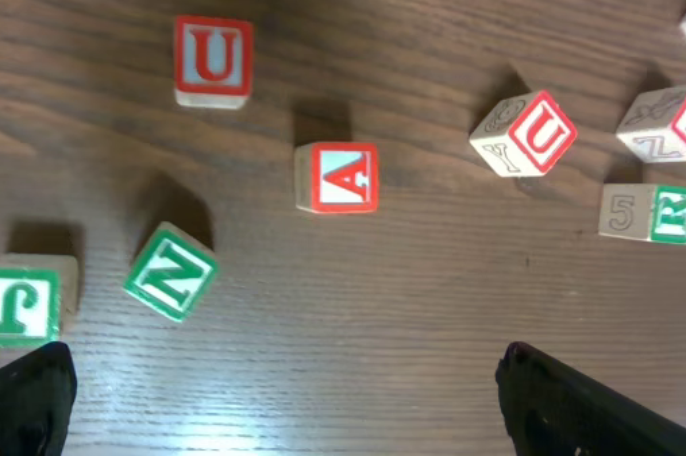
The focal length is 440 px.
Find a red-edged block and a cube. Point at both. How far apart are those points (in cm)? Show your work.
Red-edged block: at (335, 165), depth ≈ 18.7 cm
Cube: at (647, 211), depth ≈ 22.8 cm
Gap in the image plane ≈ 17.0 cm
Depth gap = 22.8 - 18.7 = 4.1 cm
Distance = √(gap in the image plane² + depth gap²) = √(17.0² + 4.1²) = 17.5 cm
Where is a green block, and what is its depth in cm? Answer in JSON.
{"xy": [26, 285], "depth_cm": 16.4}
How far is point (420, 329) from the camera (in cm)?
23.6
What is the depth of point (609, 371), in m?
0.265
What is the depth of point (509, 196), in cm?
24.1
